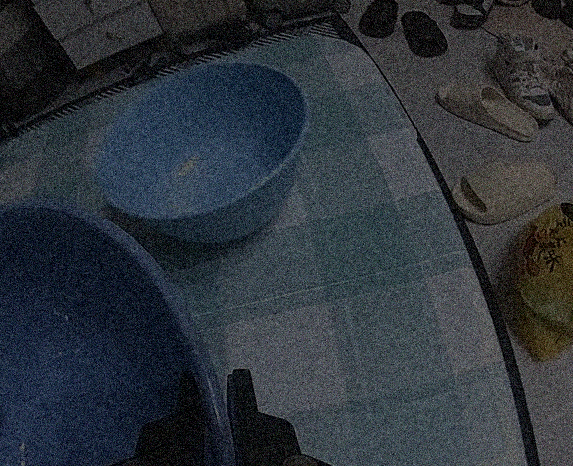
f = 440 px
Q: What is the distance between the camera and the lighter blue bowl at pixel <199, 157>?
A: Approximately 0.388 metres.
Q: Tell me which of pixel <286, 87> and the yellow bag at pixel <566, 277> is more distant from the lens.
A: The yellow bag at pixel <566, 277> lies farther out.
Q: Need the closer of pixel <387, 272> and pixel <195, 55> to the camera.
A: The closer one is pixel <387, 272>.
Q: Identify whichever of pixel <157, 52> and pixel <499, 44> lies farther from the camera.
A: That would be pixel <157, 52>.
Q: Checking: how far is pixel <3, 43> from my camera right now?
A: About 1.194 metres from the camera.
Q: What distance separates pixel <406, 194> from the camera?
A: Roughly 0.349 metres from the viewpoint.
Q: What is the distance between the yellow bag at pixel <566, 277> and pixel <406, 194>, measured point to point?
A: Roughly 0.430 metres in a straight line.
